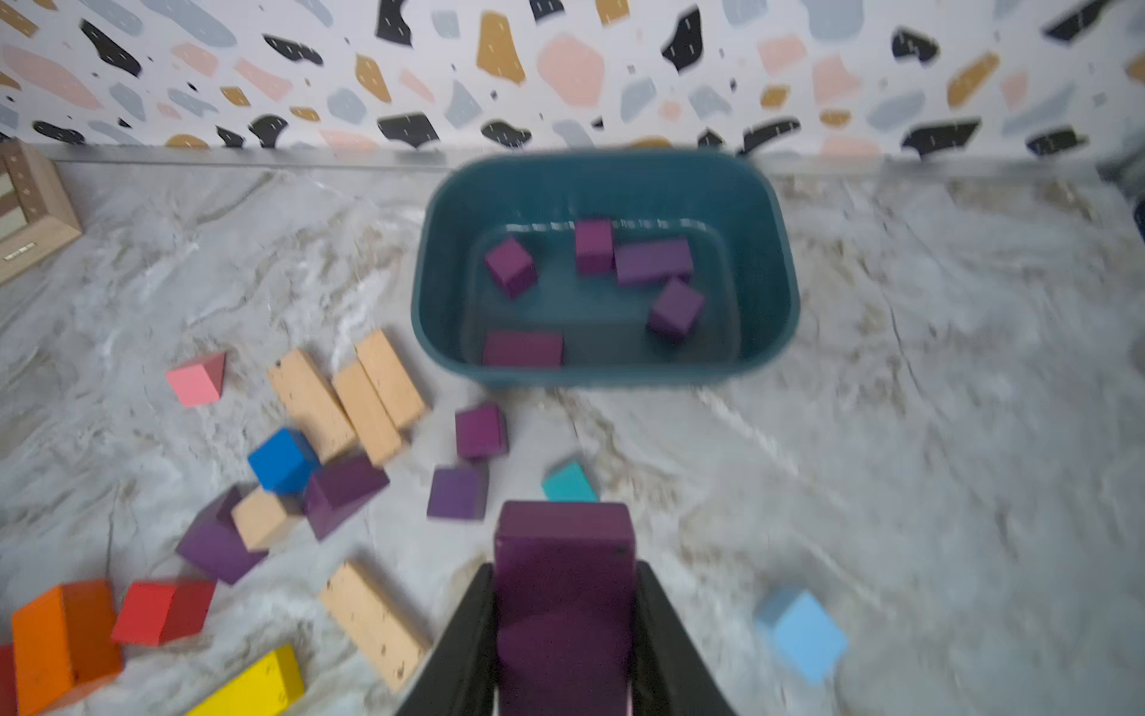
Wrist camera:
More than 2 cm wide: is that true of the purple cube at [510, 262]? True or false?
True.
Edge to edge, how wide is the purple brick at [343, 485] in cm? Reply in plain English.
Looks like 3.5 cm.
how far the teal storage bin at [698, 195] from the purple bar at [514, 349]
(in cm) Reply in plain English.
They're about 18.4 cm apart.
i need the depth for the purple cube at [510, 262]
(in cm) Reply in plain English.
30.7 cm.
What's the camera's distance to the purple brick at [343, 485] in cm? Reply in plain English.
Maybe 26.7 cm.
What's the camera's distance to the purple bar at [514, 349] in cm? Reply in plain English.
Approximately 29.6 cm.
